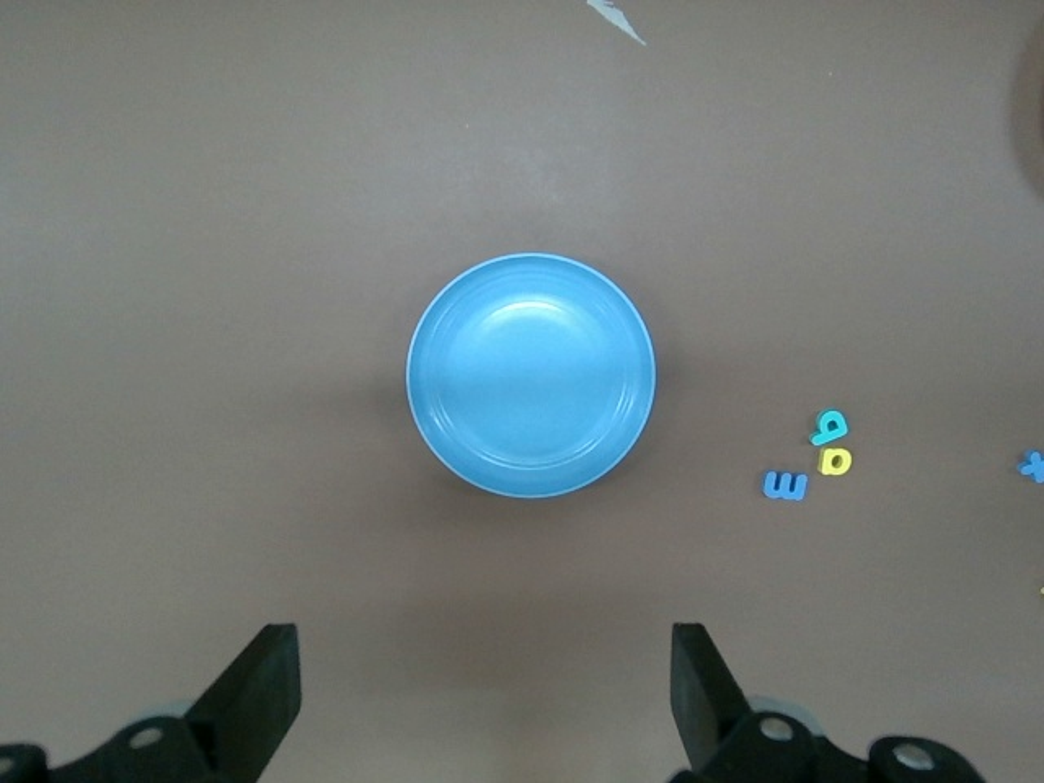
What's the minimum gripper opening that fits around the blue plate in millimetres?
195 mm
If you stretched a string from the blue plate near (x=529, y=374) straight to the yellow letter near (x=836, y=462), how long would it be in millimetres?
277 mm
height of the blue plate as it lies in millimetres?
22 mm
